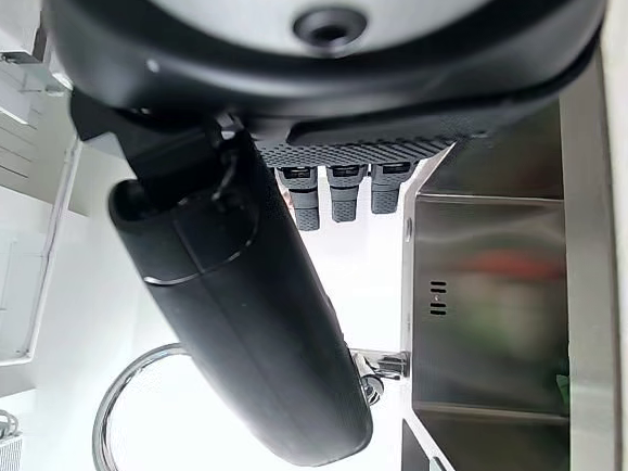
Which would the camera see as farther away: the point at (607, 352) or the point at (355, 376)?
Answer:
The point at (607, 352) is further.
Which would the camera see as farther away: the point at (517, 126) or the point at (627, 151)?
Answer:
The point at (517, 126) is further.
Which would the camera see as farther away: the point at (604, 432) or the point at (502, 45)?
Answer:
The point at (604, 432) is further.
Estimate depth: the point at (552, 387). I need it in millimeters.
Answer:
373 millimetres from the camera.
